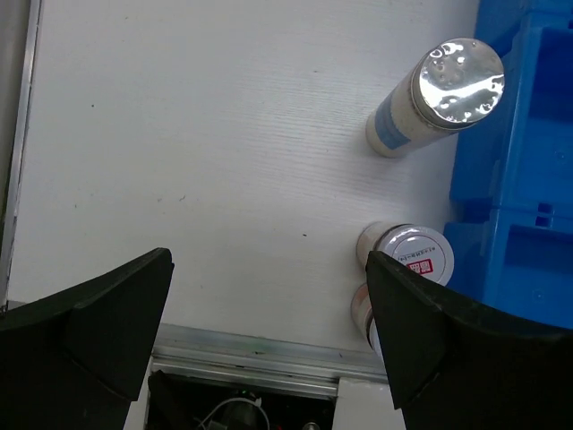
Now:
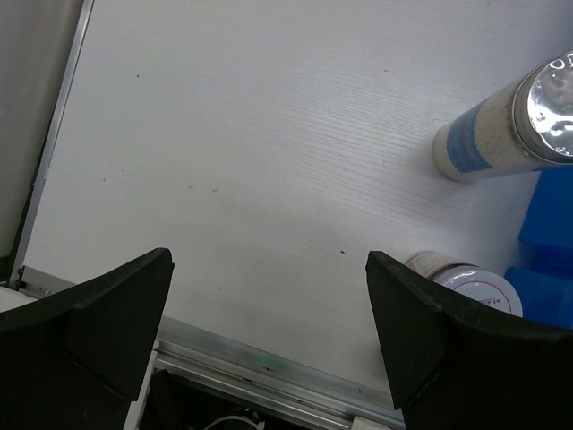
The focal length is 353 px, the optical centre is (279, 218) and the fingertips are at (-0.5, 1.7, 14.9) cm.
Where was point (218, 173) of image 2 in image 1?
[182, 183]
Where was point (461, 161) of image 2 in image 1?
[388, 140]
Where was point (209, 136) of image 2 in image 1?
[169, 151]
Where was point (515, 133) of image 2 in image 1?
[417, 111]
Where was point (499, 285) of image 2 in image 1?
[433, 236]
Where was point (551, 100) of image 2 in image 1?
[436, 81]
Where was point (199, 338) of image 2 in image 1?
[189, 336]
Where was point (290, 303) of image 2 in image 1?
[267, 289]
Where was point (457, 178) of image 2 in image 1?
[390, 155]
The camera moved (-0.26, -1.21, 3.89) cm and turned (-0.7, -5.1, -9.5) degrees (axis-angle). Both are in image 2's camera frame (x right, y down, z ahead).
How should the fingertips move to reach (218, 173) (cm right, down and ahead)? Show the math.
Match in image 1: (182, 183)
Lens distortion: small
Without the rotation = (182, 183) rotated by (0.7, 5.1, 9.5) degrees = (222, 167)
Shift in y = 167 - 173 = -6 px, too small to triangulate
Depth by eye ≈ 35.0 cm
Right of the camera = (x - centre x) * depth / focal length = (218 - 279) * 35.0 / 353 = -6.0 cm
Down from the camera = (y - centre y) * depth / focal length = (173 - 218) * 35.0 / 353 = -4.5 cm
Offset = (right, down, depth) - fingertips = (-6.0, -4.5, 35.0) - (-0.5, 1.7, 14.9) = (-5.5, -6.2, 20.1) cm
If I closed now, would that point be between the fingertips? no
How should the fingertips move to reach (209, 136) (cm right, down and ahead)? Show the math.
Match in image 1: (169, 151)
Lens distortion: small
Without the rotation = (169, 151) rotated by (0.7, 5.1, 9.5) degrees = (215, 134)
Shift in x = 215 - 209 = 6 px, too small to triangulate
Depth by eye ≈ 35.0 cm
Right of the camera = (x - centre x) * depth / focal length = (209 - 279) * 35.0 / 353 = -6.9 cm
Down from the camera = (y - centre y) * depth / focal length = (136 - 218) * 35.0 / 353 = -8.1 cm
Offset = (right, down, depth) - fingertips = (-6.9, -8.1, 35.0) - (-0.5, 1.7, 14.9) = (-6.4, -9.8, 20.1) cm
If I closed now, would that point be between the fingertips? no
